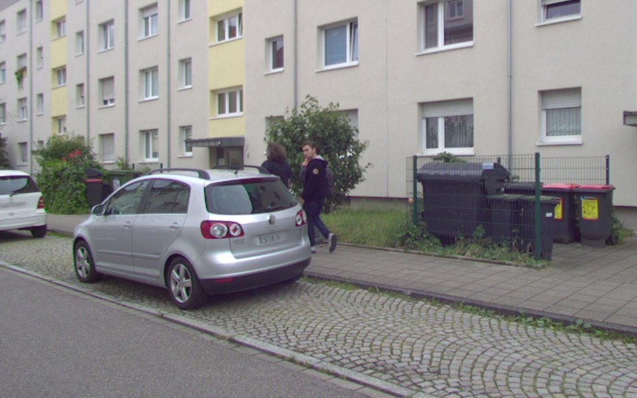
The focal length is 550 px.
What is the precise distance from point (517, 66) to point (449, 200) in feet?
18.6

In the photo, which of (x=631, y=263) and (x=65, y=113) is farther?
(x=65, y=113)

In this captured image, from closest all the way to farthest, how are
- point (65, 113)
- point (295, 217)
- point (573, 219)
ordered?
point (295, 217)
point (573, 219)
point (65, 113)

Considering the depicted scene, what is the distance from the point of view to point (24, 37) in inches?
1425

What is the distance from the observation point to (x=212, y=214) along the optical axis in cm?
632

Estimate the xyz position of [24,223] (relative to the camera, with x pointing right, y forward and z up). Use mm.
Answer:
(-6641, 13275, -512)

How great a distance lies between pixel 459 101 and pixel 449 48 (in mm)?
1366

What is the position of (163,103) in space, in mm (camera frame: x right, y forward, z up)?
(-6697, 24508, 4073)

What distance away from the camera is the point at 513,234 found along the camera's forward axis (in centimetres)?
806

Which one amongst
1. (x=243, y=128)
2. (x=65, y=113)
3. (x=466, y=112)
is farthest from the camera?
(x=65, y=113)

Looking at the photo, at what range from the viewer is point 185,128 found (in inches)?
929

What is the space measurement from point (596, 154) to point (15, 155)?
3669 cm

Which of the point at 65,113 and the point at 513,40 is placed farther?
the point at 65,113

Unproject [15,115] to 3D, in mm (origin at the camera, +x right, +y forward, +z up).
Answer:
(-19625, 37599, 5356)

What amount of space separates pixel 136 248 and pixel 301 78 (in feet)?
39.9

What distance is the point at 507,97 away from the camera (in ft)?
42.7

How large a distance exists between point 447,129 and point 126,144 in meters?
17.3

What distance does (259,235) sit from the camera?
6463mm

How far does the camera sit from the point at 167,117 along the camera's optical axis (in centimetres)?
2424

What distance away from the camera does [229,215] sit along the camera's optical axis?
638cm

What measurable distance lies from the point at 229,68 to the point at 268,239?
609 inches

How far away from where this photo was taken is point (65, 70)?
32.5m

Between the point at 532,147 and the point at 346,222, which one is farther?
the point at 532,147
